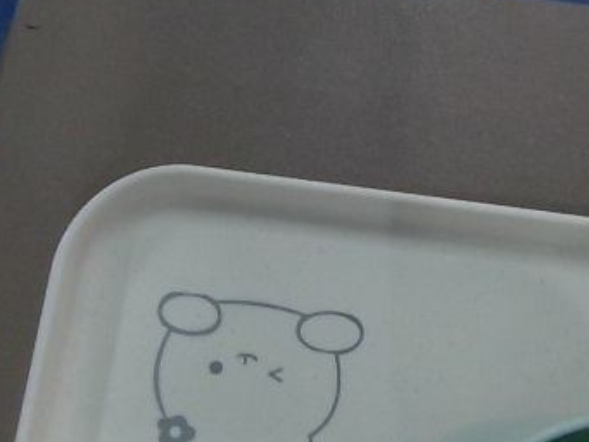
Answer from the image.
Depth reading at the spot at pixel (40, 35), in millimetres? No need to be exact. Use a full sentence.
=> The depth of the spot at pixel (40, 35) is 256 millimeters.
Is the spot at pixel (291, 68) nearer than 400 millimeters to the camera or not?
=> yes
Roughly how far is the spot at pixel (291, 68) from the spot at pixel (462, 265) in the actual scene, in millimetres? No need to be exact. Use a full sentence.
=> The distance separating the spot at pixel (291, 68) and the spot at pixel (462, 265) is roughly 82 millimeters.
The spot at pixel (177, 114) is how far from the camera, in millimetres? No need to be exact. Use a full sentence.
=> The photo places the spot at pixel (177, 114) at a depth of 251 millimeters.
